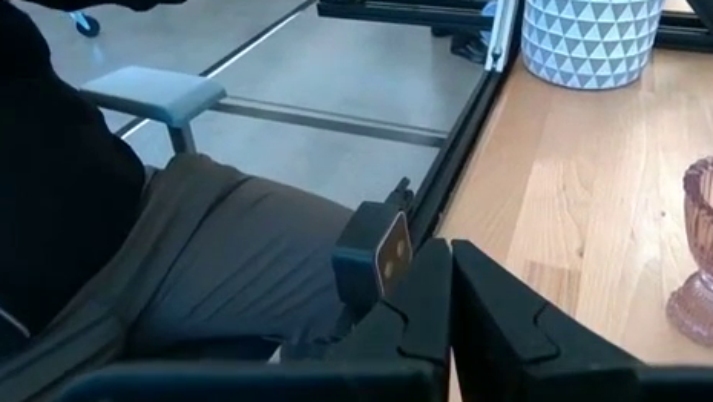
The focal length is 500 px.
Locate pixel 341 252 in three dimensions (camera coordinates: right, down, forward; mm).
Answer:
(-7, 27, 267)

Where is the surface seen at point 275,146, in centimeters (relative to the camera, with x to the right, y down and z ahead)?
(-29.5, -20.3, 187.5)

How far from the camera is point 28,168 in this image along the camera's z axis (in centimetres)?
48.0

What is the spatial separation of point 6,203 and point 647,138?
56.1cm

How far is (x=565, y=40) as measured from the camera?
448 millimetres

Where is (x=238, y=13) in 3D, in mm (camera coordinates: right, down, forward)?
(-707, -1136, 3046)

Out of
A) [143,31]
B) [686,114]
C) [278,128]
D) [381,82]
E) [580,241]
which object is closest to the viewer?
[580,241]

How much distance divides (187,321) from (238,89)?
5.976ft

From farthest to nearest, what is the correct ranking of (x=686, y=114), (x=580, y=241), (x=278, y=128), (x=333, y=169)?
(x=278, y=128) > (x=333, y=169) > (x=686, y=114) > (x=580, y=241)

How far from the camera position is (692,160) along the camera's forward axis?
1.215 ft

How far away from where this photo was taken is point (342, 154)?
179.2 centimetres

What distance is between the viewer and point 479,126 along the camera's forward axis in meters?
0.446

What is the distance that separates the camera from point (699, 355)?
0.250 m

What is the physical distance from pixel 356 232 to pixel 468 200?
0.129 metres

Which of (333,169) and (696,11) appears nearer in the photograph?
(696,11)

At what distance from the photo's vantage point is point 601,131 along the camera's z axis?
0.415m

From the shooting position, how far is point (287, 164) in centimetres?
177.9

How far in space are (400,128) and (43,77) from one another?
1455mm

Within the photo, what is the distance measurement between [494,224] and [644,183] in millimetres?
125

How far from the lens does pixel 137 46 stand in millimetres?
2742

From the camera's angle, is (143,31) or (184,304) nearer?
(184,304)

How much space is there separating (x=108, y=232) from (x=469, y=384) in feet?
1.830

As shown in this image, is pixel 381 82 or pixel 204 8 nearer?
pixel 381 82
